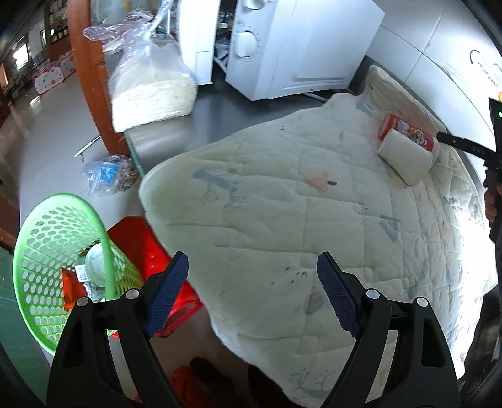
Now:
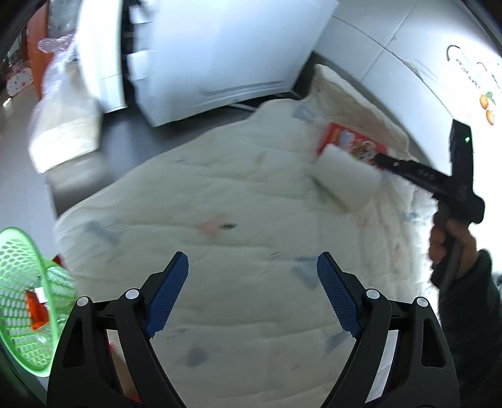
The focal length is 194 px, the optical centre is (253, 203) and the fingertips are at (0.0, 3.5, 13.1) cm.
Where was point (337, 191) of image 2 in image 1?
[399, 168]
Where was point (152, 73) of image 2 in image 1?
[257, 52]
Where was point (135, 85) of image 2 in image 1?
[221, 66]
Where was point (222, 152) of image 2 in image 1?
[313, 128]
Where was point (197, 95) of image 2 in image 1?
[289, 79]
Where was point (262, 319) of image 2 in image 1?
[363, 264]
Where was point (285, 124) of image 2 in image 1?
[352, 113]
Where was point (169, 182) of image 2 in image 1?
[276, 144]
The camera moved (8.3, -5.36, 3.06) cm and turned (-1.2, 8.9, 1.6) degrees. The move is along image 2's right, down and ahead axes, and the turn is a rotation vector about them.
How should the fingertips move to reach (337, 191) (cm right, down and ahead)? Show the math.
Same point in image 1: (399, 168)
Lens distortion: too large to triangulate
Estimated depth ≈ 23.9 cm
Right of the camera ≈ 11.2 cm
Down from the camera ≈ -1.6 cm
From the fingertips = (right, down, depth) - fingertips = (11.2, -1.6, 23.9) - (0.0, 3.5, 13.1) = (11.2, -5.1, 10.8) cm
Would closing now pinch that exact spot? no
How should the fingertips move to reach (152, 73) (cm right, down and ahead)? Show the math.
Same point in image 1: (257, 52)
Lens distortion: too large to triangulate
Estimated depth ≈ 15.1 cm
Right of the camera ≈ -10.8 cm
Down from the camera ≈ -13.9 cm
From the fingertips = (right, down, depth) - fingertips = (-10.8, -13.9, 15.1) - (0.0, 3.5, 13.1) = (-10.8, -17.4, 2.0) cm
Would closing now pinch that exact spot? no
